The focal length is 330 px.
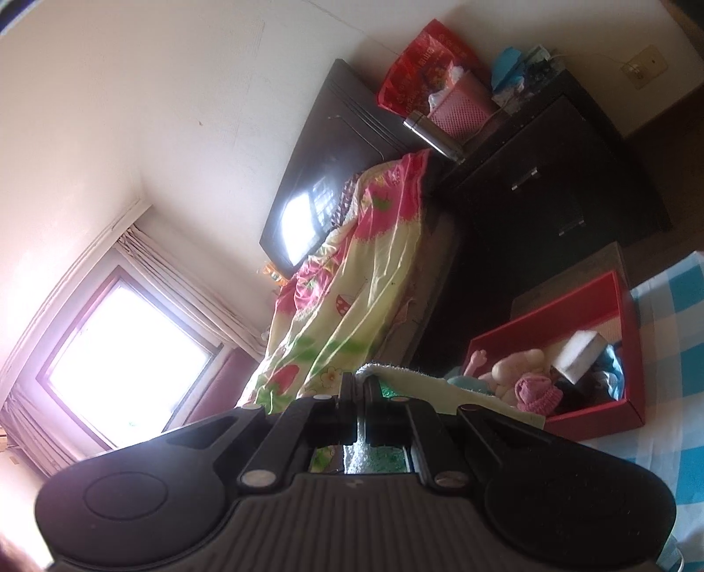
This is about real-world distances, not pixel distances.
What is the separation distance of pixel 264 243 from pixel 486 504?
2.298m

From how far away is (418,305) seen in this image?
0.760m

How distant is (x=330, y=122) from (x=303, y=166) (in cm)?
33.3

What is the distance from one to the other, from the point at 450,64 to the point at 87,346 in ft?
11.125

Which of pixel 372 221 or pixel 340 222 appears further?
pixel 340 222

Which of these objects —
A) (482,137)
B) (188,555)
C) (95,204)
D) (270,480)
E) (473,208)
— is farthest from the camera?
(95,204)

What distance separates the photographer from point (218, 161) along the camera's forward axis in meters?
1.820

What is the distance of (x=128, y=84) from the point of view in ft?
4.937

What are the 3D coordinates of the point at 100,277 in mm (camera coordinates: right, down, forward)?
(-2480, -271, 2478)

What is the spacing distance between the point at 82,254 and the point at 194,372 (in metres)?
1.614

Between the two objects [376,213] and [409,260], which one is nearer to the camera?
[409,260]

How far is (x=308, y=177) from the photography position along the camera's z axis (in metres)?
1.485

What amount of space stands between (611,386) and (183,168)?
8.526 feet

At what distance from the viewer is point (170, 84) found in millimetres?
1415

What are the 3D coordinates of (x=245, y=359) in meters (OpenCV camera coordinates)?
(-0.973, 0.478, 2.793)

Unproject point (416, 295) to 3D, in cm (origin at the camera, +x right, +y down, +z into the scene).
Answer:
(14.4, -2.3, 76.7)

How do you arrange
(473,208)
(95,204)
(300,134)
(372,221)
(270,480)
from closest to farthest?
1. (270,480)
2. (473,208)
3. (372,221)
4. (300,134)
5. (95,204)

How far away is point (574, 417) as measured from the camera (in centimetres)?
26.3

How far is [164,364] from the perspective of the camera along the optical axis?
8.531ft

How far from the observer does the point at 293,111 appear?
4.250ft

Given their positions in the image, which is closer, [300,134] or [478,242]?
[478,242]

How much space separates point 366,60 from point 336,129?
0.314 meters

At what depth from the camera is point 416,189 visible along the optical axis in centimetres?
86.2
